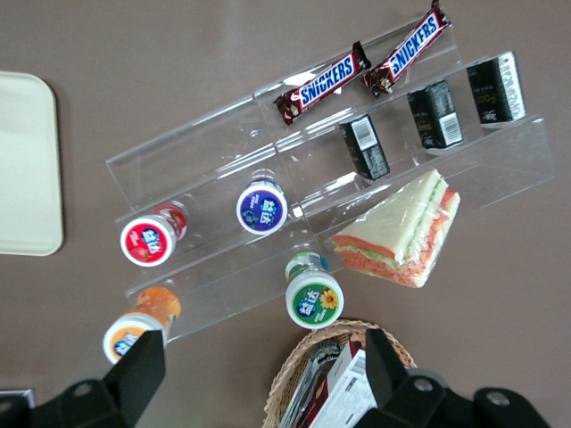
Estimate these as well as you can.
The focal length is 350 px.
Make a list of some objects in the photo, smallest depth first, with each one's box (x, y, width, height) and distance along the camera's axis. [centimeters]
wrapped sandwich: [333, 169, 127, 119]; 30.1 cm
small black box: [407, 80, 56, 69]; 38.3 cm
small black box: [467, 52, 58, 72]; 38.8 cm
small black box: [340, 114, 50, 66]; 38.9 cm
clear plastic tray: [108, 31, 446, 309]; 40.6 cm
chocolate bar: [362, 0, 89, 97]; 46.7 cm
chocolate bar: [274, 42, 97, 83]; 46.7 cm
white tray: [0, 71, 63, 185]; 52.1 cm
wicker basket: [262, 319, 155, 109]; 56.5 cm

